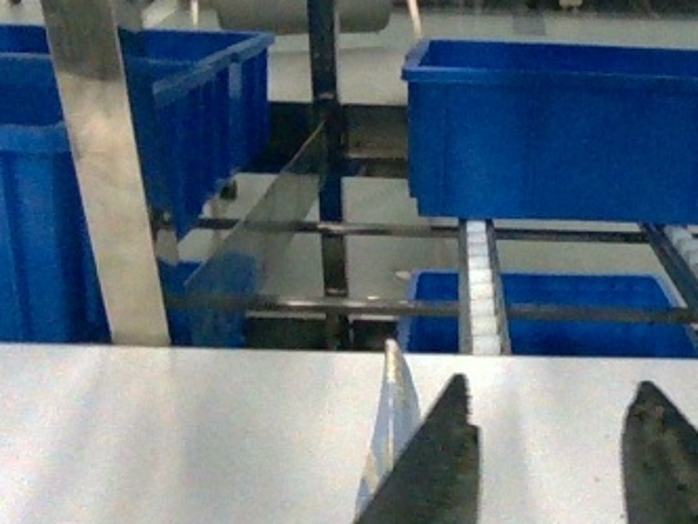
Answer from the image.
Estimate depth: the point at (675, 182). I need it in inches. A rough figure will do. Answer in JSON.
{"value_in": 35}
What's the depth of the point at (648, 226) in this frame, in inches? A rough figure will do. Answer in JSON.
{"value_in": 38}
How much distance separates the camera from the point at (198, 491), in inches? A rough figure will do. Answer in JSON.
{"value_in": 18}
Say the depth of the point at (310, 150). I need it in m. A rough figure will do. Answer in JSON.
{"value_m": 1.09}
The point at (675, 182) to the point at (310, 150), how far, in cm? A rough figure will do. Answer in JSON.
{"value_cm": 46}
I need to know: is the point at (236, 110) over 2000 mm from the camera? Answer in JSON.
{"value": false}
